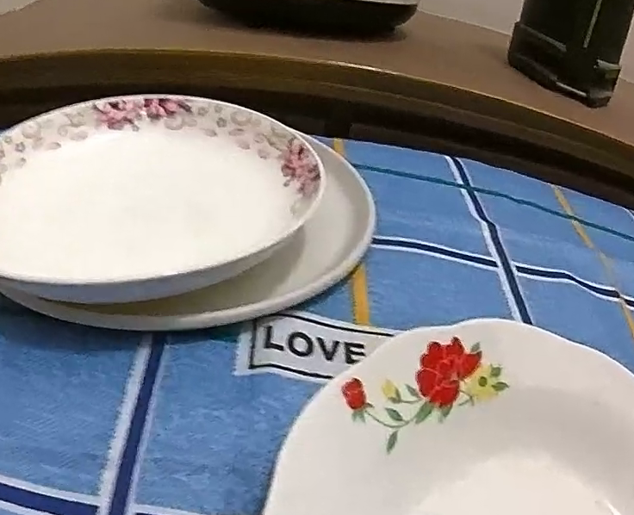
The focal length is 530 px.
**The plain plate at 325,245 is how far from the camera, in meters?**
0.250 m

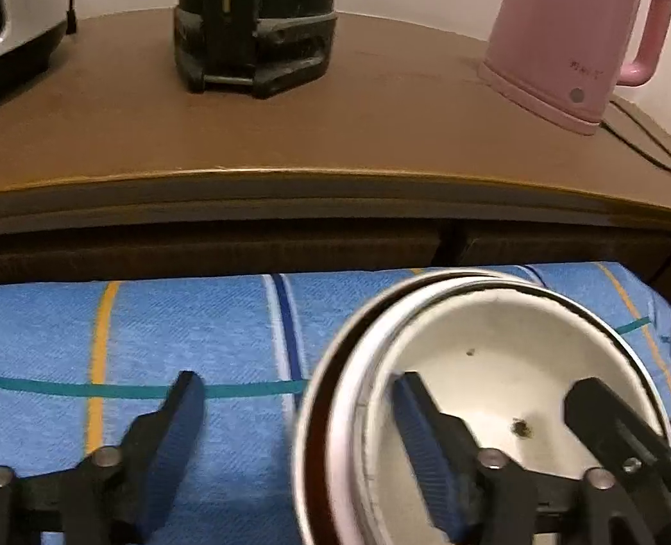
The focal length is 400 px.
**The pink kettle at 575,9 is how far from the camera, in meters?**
0.238 m

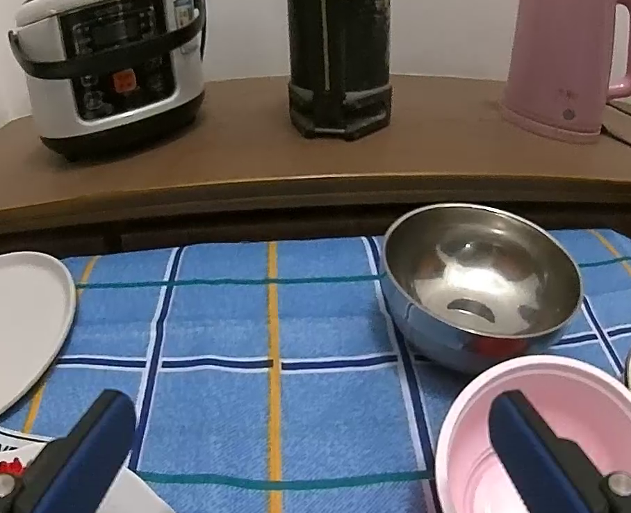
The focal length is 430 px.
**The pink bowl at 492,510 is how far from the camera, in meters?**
0.173 m

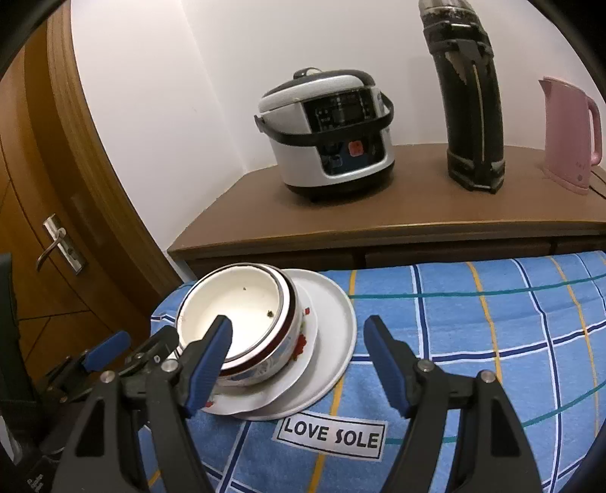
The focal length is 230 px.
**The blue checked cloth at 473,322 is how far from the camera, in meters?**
0.182 m

